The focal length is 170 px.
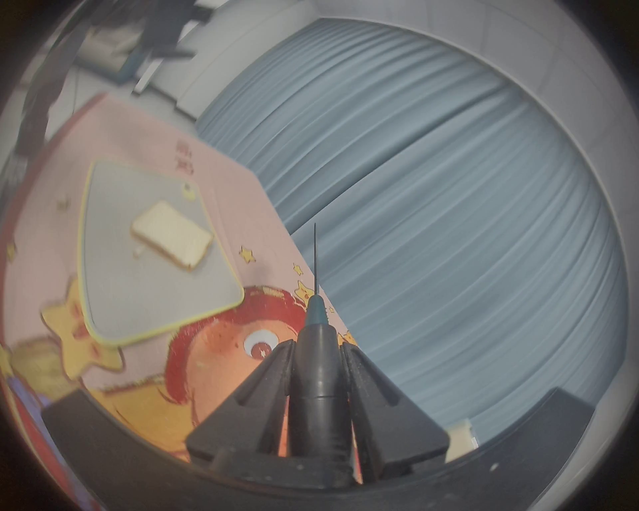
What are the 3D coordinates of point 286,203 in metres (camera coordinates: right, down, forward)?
(-0.222, -0.349, 1.131)

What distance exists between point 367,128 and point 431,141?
0.420 m

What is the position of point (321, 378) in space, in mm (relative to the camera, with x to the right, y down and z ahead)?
(1, 50, 61)

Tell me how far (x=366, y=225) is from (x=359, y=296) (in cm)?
38.8

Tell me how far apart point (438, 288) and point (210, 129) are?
9.757 ft

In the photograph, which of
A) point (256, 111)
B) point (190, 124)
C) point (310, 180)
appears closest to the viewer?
point (310, 180)

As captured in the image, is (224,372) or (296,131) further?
(296,131)

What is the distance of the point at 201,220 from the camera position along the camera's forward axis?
25.0 cm

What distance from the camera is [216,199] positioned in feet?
1.044

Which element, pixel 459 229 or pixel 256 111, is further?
pixel 256 111

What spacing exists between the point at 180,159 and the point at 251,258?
270mm

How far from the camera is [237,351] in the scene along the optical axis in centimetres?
17.6

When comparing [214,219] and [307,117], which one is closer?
[214,219]

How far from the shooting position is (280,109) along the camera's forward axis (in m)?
1.275

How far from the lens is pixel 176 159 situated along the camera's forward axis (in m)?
0.264

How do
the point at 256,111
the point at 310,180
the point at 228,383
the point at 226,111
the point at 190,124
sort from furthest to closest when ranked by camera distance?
the point at 190,124 → the point at 226,111 → the point at 256,111 → the point at 310,180 → the point at 228,383

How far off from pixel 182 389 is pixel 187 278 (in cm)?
12.3

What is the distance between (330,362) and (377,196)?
39.17 inches

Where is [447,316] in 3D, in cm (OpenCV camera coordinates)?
(64.1, 30.9, 71.8)

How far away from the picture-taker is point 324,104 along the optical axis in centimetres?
110.3

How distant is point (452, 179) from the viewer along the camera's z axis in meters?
0.766

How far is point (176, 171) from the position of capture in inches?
9.84

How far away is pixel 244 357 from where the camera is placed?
0.586 feet
